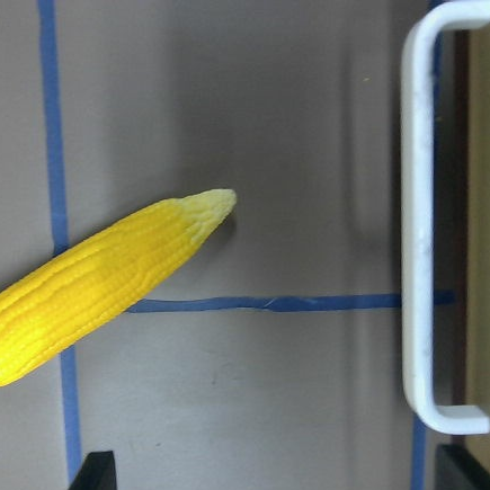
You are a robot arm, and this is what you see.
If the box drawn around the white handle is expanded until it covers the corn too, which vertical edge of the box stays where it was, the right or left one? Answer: right
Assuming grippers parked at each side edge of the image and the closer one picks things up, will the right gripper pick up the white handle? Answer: yes
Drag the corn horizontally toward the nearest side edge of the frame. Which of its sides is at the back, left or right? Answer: right
